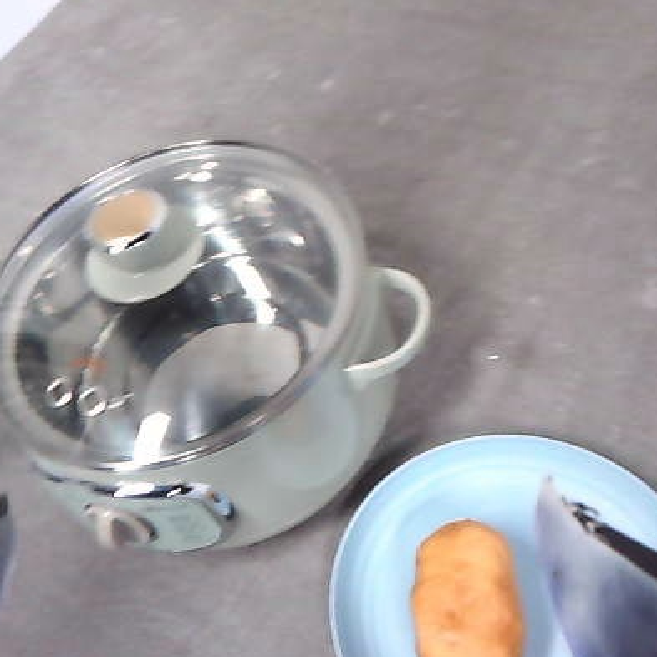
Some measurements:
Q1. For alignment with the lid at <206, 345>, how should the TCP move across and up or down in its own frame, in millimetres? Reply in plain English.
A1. The in-plane displacement from the gripper axis to the lid at <206, 345> amounts to 55mm to the left and 114mm down.

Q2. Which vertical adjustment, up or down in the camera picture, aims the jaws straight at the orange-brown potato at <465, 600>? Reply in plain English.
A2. It has to go down to point at the orange-brown potato at <465, 600>.

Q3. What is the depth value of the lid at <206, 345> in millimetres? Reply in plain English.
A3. 561mm or so.

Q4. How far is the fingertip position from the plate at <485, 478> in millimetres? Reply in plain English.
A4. Something like 355mm.

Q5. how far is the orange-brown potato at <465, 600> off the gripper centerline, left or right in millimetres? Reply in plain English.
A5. My estimate is 94mm to the right.

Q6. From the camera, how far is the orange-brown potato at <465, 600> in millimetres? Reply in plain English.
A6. Estimated at 384mm.

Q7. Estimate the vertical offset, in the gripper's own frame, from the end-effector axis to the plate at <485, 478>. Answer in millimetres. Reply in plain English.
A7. The TCP, moving up or down in gripper coordinates to center on the plate at <485, 478>, needs to go 158mm down.

